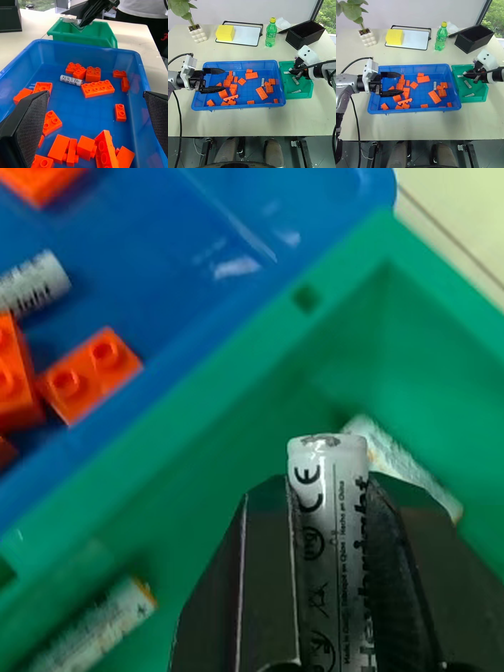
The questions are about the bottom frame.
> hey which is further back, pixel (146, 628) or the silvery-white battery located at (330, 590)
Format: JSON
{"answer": "pixel (146, 628)"}
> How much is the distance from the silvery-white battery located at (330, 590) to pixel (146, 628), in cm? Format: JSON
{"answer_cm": 11.1}
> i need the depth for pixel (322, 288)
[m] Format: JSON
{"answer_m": 0.135}
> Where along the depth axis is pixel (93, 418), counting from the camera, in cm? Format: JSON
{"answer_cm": 13.5}
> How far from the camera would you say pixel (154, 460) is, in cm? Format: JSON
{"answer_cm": 12.0}
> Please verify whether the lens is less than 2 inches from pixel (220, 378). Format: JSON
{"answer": false}
